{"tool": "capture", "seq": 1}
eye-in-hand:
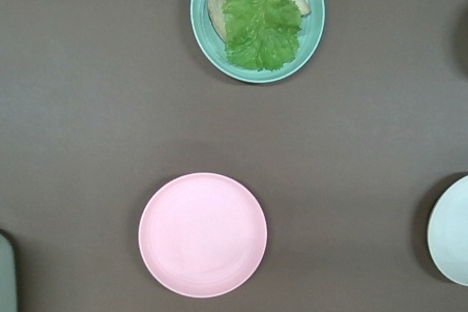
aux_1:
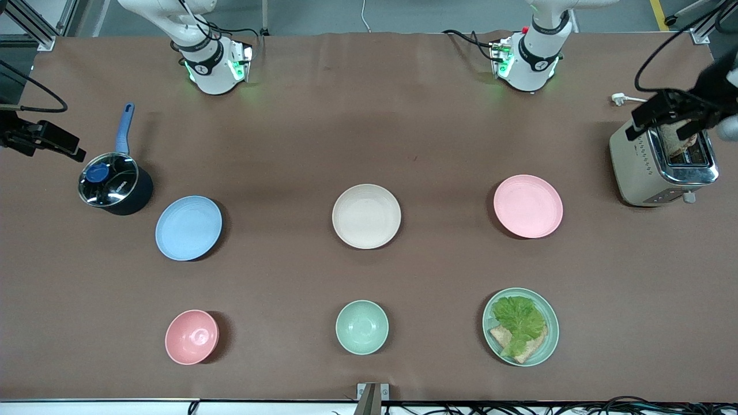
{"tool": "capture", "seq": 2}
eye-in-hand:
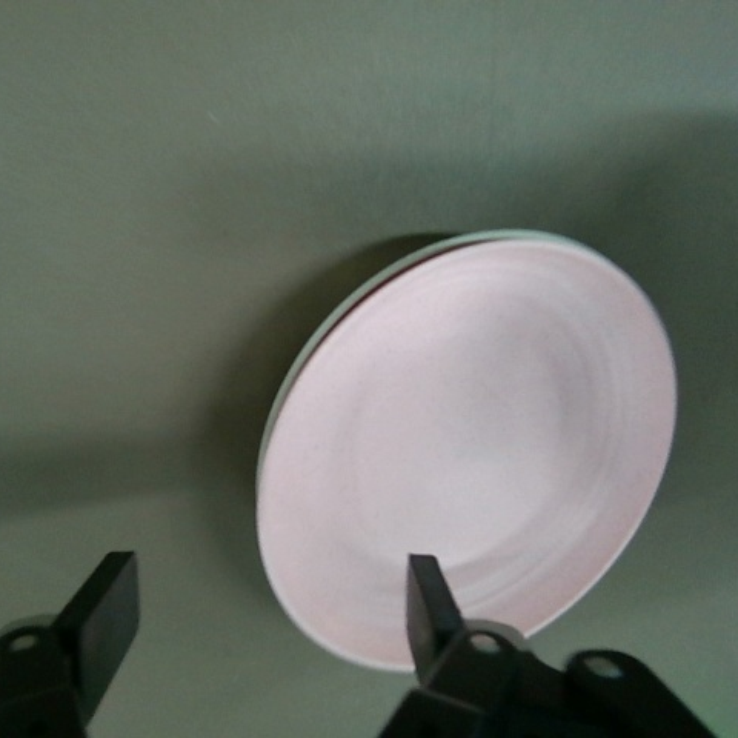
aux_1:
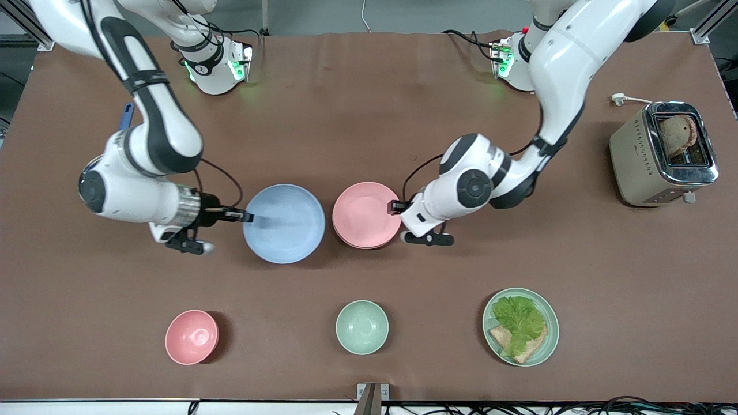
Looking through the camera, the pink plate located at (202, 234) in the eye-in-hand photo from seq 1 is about 63.7 cm away.
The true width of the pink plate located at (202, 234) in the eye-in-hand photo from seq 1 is 19.9 cm.
